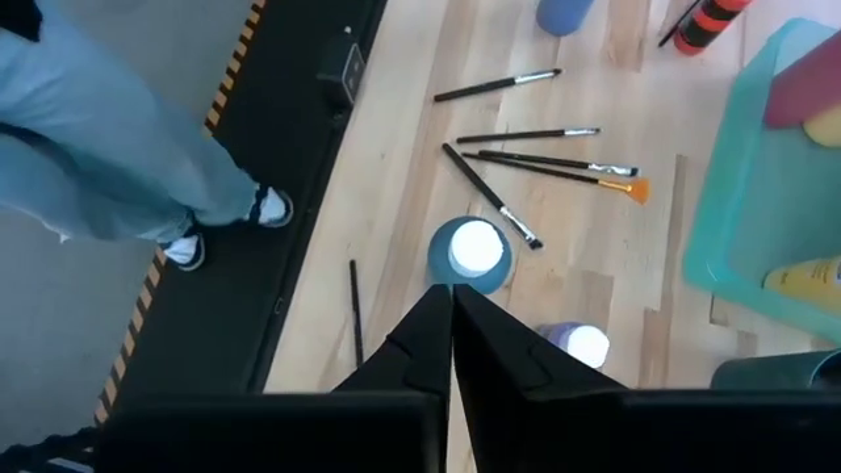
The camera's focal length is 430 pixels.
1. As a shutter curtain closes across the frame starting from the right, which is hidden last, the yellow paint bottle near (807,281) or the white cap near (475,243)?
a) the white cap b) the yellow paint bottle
a) the white cap
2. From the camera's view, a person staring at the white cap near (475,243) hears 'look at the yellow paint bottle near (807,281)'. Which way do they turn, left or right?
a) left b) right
b) right
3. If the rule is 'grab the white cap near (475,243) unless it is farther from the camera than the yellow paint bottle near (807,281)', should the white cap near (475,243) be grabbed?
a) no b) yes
b) yes
